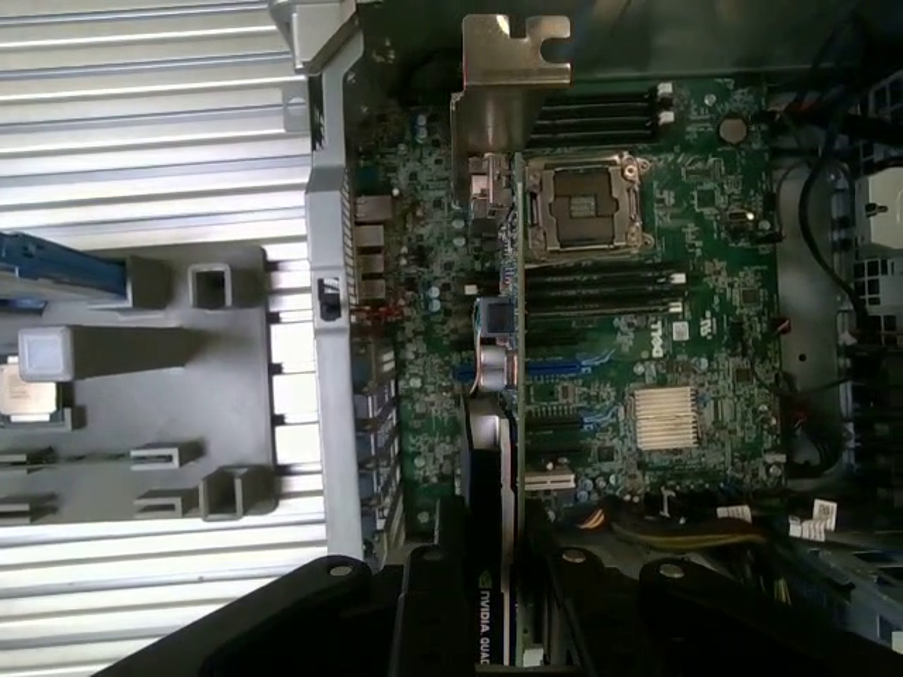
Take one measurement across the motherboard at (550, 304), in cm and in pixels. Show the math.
Real size ≈ 28.4 cm
Edge pixels: (393, 323), (775, 279)
Size in the image = √((775 − 393)² + (323 − 279)²) = 385 px
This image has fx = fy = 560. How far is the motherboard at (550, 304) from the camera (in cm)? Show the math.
Distance from the camera = focal length × real size ÷ size in the image = 560 × 28.4 ÷ 385 = 41.3 cm
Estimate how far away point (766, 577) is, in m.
0.349
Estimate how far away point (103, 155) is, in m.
0.424
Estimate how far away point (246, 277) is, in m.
0.411
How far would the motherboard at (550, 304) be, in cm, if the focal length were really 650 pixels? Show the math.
Distance from the camera = focal length × real size ÷ size in the image = 650 × 28.4 ÷ 385 = 47.9 cm
